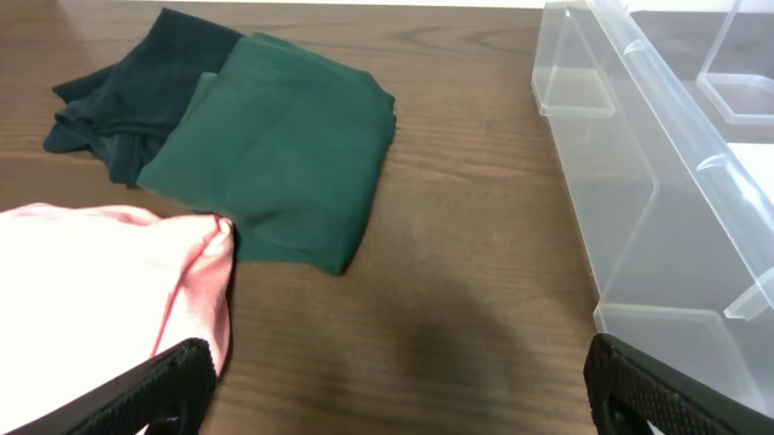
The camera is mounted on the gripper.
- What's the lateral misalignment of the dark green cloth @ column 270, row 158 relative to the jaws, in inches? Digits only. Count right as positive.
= -3
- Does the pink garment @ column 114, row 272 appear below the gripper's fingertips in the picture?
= no
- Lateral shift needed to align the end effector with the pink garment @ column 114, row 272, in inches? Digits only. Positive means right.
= -6
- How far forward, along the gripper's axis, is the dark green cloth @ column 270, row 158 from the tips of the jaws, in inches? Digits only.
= 6
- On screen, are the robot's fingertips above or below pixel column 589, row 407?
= above
